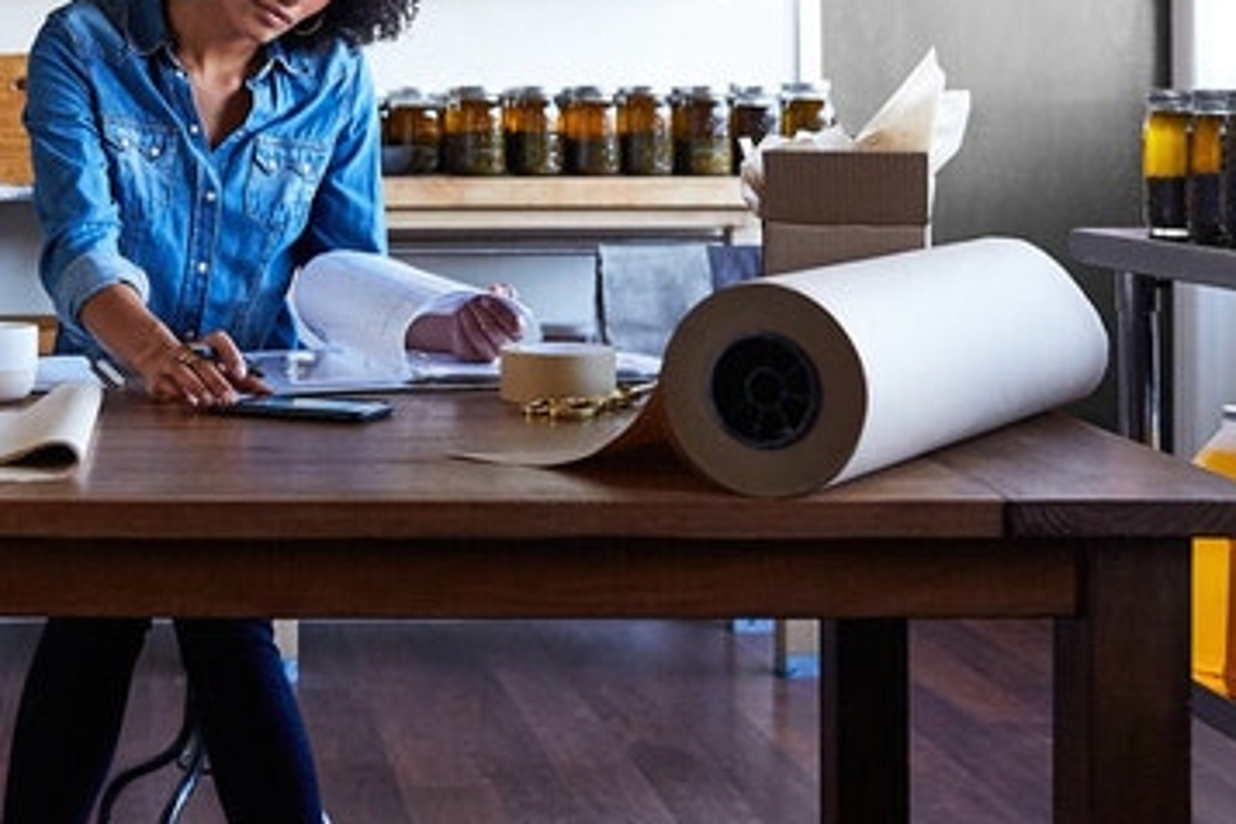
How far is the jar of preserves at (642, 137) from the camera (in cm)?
439.8
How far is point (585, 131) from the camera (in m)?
4.383
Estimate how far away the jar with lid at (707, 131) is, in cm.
436.7
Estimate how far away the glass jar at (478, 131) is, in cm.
437.9
